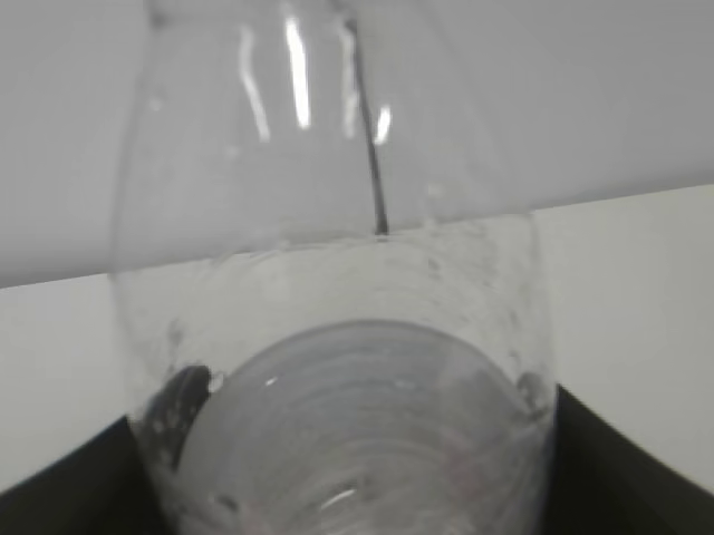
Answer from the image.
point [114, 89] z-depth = 36 centimeters
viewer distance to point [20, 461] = 27 centimeters
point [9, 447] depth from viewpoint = 28 centimeters
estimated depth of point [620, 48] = 36 centimeters
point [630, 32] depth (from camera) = 36 centimeters
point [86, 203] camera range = 40 centimeters
